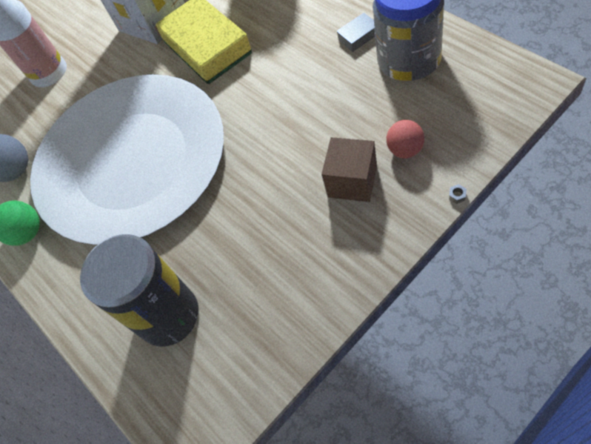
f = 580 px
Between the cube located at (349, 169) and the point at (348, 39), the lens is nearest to the cube located at (349, 169).
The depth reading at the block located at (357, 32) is 0.71 meters.
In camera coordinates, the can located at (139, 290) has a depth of 0.47 meters.
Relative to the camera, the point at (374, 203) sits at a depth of 0.61 meters.
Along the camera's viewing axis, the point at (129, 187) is 0.67 meters out.
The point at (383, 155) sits 0.63 meters from the camera.
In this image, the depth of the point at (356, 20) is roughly 0.72 meters.
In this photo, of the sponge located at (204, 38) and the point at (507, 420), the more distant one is the point at (507, 420).
